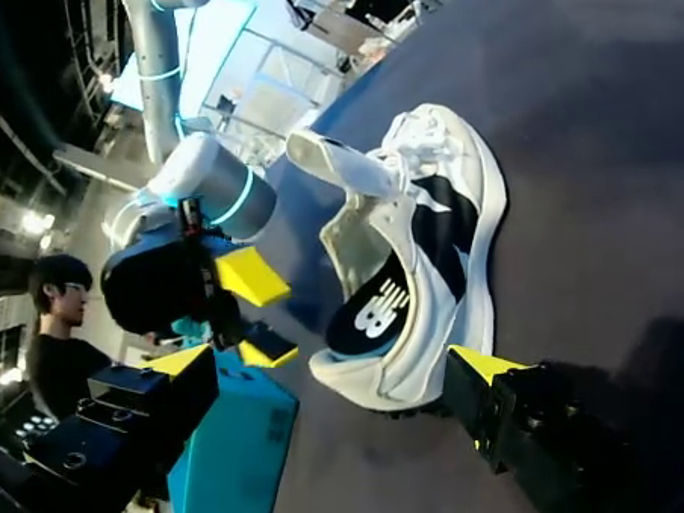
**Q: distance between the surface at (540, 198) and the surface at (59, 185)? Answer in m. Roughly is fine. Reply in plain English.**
distance from the surface at (540, 198) to the surface at (59, 185) is roughly 8.27 meters

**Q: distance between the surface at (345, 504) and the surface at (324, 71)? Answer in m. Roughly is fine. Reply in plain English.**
distance from the surface at (345, 504) to the surface at (324, 71) is roughly 3.47 meters

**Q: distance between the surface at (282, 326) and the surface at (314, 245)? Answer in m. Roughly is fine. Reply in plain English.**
distance from the surface at (282, 326) to the surface at (314, 245) is roughly 0.16 meters

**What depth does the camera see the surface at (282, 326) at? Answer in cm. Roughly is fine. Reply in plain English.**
From the viewpoint of this photo, the surface at (282, 326) is 56 centimeters away.

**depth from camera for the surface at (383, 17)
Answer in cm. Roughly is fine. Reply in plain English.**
Looking through the camera, the surface at (383, 17) is about 202 centimeters away.

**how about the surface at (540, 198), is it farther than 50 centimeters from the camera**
No

